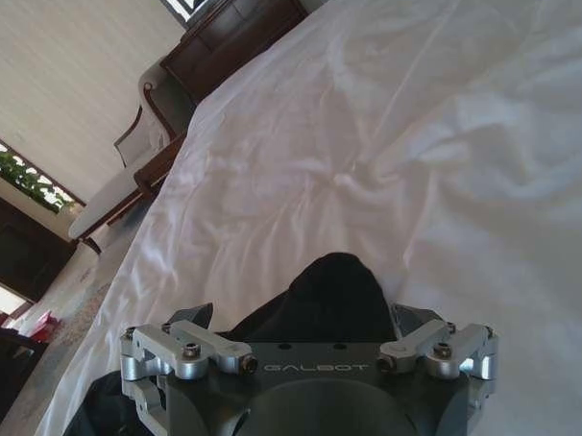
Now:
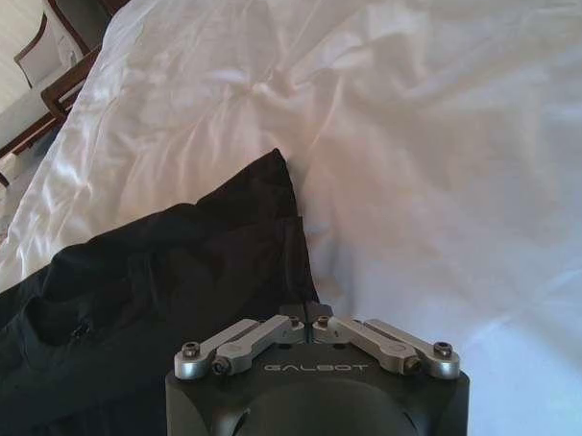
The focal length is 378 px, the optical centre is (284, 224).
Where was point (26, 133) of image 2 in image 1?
[118, 207]
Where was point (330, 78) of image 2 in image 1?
[420, 171]
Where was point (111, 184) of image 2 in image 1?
[196, 275]
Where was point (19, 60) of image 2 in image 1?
[118, 145]
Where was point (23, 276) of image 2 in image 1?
[111, 363]
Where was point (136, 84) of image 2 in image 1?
[219, 172]
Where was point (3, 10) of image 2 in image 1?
[110, 106]
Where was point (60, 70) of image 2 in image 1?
[150, 151]
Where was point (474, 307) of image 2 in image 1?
out of view
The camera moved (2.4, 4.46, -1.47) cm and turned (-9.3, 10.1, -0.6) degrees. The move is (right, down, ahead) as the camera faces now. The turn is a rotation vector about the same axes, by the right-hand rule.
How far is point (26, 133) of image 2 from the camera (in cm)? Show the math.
Match in image 1: (118, 207)
Lens distortion: small
Corrected for the turn = (118, 207) rotated by (9.3, -10.1, 0.6) degrees = (26, 137)
Parallax in y = 137 − 133 = 4 px, too small to triangulate
Estimated depth ≈ 320.9 cm
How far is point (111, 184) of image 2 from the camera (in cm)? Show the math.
Match in image 1: (196, 275)
Lens distortion: small
Corrected for the turn = (196, 275) rotated by (9.3, -10.1, 0.6) degrees = (123, 213)
Parallax in y = 213 − 184 = 29 px
Pixels from centre = 213 − 224 = -11 px
Depth = (focal length × move down − pixels from centre × move ahead) / parallax = (378 × 4.46 − (-11) × (-1.47)) / 29 = (1685.88 − 16.17) / 29 = 1669.71 / 29 = 57.6 cm
